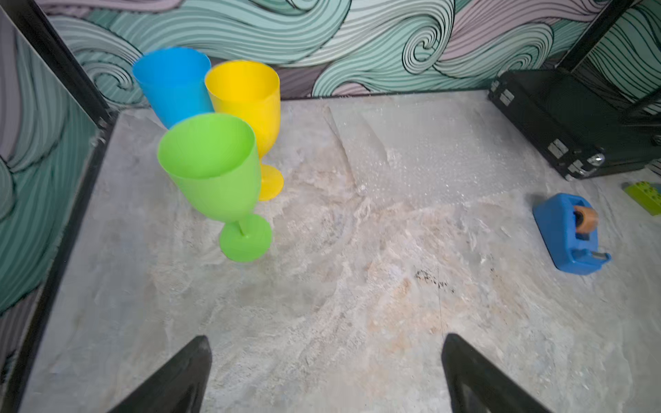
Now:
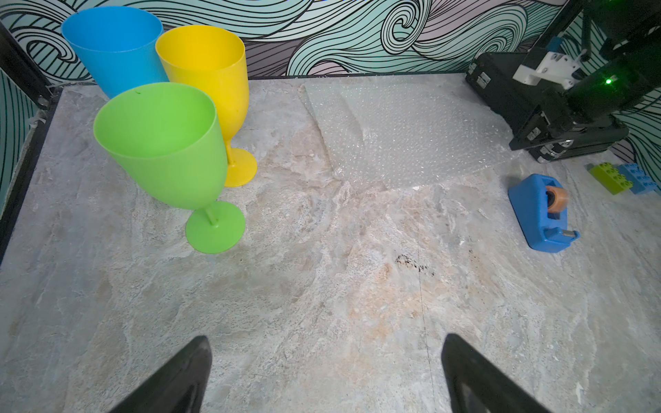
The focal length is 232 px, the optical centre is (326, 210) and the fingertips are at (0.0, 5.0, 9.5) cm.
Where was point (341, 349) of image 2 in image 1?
[360, 360]
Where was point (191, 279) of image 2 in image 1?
[223, 285]
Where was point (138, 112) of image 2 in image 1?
[191, 140]
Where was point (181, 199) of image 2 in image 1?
[220, 214]
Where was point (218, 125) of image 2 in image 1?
[256, 150]
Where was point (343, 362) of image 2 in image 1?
[362, 373]
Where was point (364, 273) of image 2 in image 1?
[384, 287]
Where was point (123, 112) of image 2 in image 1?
[179, 139]
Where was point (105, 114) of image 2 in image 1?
[165, 141]
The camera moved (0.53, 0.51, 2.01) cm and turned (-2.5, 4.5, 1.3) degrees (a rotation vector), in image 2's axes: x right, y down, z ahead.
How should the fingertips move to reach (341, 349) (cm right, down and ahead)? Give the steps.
Match in image 1: (360, 360)
Lens distortion: small
With the camera's turn undone = (360, 360) rotated by (2.5, -4.5, -1.3) degrees = (344, 344)
Shift in y = 344 − 349 = -5 px, too small to triangulate
Depth by eye ≈ 26.8 cm
Right of the camera ≈ 1.8 cm
Down from the camera ≈ 15.1 cm
Offset = (right, down, depth) − fingertips = (1.8, 15.1, 26.8) − (0.0, 5.0, 9.5) = (1.8, 10.1, 17.3) cm
Is that point where the fingertips would close? no
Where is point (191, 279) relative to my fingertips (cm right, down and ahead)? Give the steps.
Match in image 1: (223, 285)
Lens distortion: small
With the camera's turn undone = (223, 285) rotated by (2.5, -4.5, -1.3) degrees = (204, 279)
Shift in x = 204 − 191 = 13 px
Pixels from centre = 204 − 326 = -122 px
Depth = (focal length × move right − pixels from centre × move ahead) / shift = (232 × 0.53 − (-122) × 2.01) / 13 = (122.96 − (-245.22)) / 13 = 368.18 / 13 = 28.3 cm
Right of the camera ≈ -16.5 cm
Down from the camera ≈ 7.9 cm
Offset = (right, down, depth) − fingertips = (-16.5, 7.9, 28.3) − (0.0, 5.0, 9.5) = (-16.5, 2.9, 18.8) cm
Is that point where the fingertips would close? no
